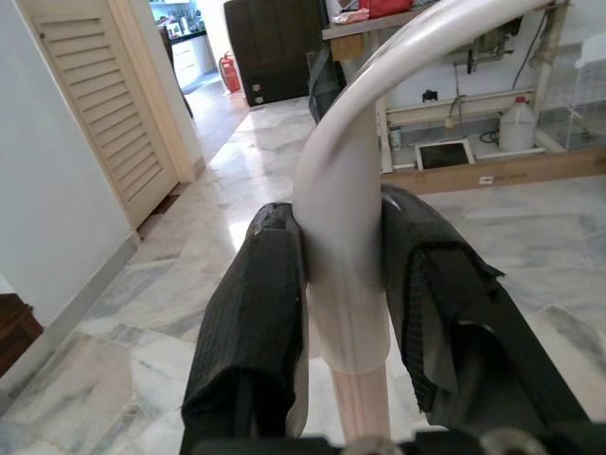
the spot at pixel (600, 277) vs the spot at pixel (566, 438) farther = the spot at pixel (600, 277)
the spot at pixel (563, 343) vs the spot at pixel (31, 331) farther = the spot at pixel (31, 331)
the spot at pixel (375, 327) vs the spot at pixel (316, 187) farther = the spot at pixel (375, 327)
